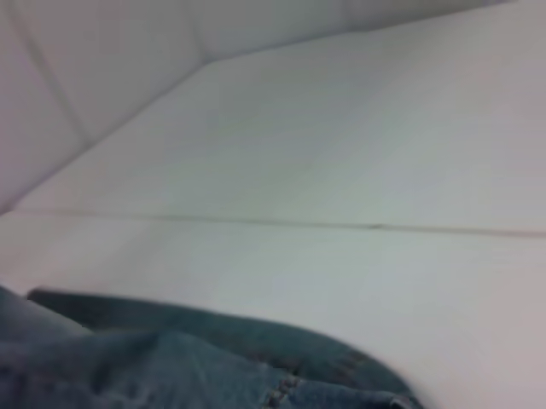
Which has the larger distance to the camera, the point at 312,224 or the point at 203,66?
the point at 203,66
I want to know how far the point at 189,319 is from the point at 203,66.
around 912 millimeters
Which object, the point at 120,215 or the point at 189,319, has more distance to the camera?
the point at 120,215
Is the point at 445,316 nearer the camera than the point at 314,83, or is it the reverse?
the point at 445,316
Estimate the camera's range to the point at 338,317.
around 403 millimeters
